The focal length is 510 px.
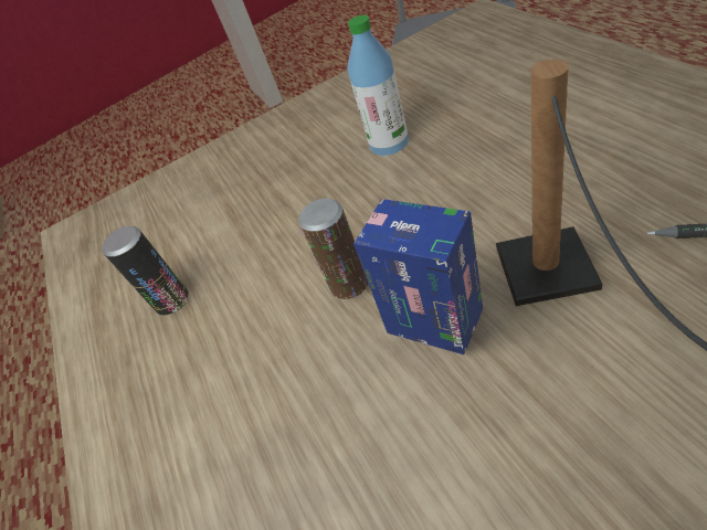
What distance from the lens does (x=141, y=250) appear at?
2.140 ft

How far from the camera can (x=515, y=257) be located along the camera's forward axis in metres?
0.619

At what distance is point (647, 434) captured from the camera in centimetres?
46.6

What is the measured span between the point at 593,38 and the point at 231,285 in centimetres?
76.8

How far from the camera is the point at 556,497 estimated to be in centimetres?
45.1

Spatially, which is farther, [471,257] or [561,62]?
[471,257]

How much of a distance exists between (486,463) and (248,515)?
0.790 feet

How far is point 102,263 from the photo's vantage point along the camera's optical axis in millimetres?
855

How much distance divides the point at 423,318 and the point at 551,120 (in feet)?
0.754

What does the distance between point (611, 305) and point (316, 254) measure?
1.094 feet

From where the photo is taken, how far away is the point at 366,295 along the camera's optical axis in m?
0.661

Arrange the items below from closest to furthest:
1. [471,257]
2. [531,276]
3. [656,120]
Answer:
[471,257] < [531,276] < [656,120]

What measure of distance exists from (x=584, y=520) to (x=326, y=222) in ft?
1.220

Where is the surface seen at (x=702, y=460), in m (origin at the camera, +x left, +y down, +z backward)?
(-0.299, 0.168, -0.441)

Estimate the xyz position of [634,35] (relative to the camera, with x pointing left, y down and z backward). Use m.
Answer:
(-1.269, -1.034, -2.316)

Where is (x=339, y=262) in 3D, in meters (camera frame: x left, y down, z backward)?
(0.016, -0.003, -0.609)

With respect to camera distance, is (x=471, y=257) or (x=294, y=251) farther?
(x=294, y=251)

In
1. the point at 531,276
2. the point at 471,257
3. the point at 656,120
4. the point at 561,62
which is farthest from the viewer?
the point at 656,120

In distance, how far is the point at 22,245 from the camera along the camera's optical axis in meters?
2.486

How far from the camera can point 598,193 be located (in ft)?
2.207

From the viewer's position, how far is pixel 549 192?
509 millimetres

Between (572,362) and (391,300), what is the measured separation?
0.197 metres
